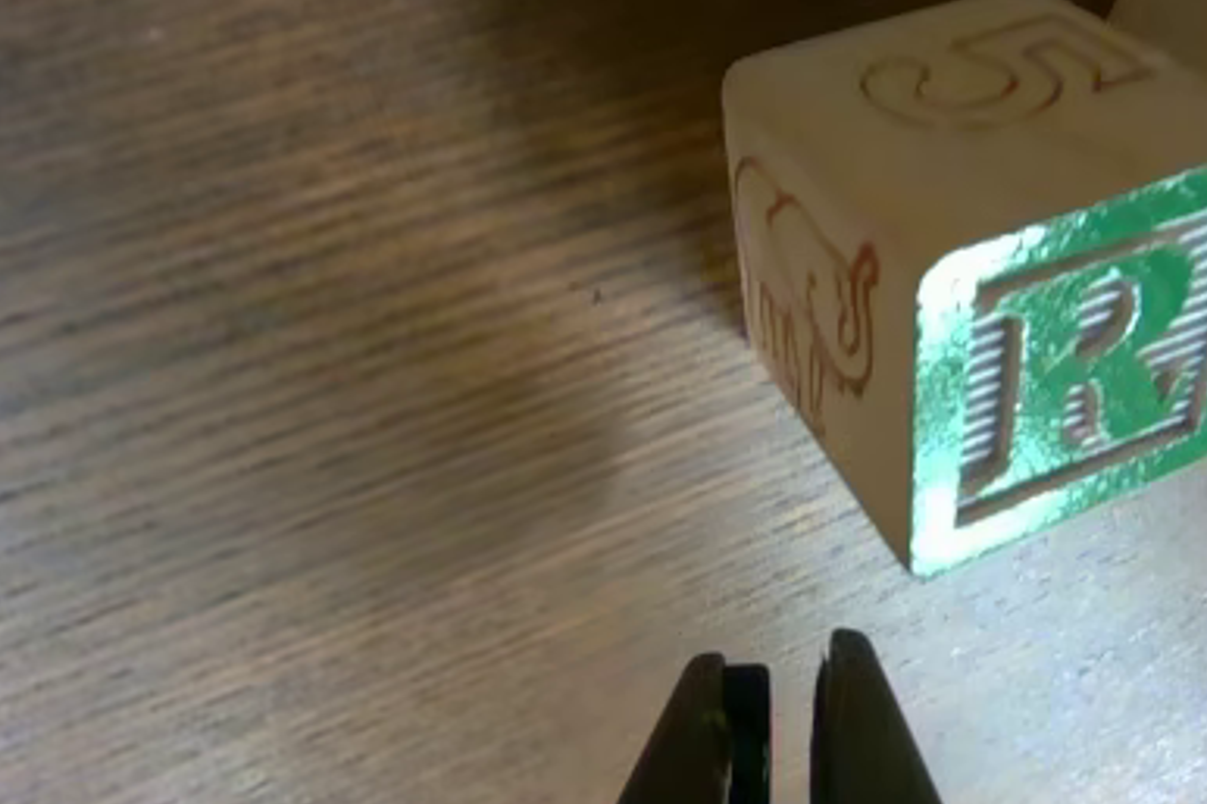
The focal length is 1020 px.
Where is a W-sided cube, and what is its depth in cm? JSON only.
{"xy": [1017, 198], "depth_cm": 6.2}
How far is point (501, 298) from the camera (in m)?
0.083
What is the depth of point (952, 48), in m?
0.077
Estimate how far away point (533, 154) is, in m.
0.077
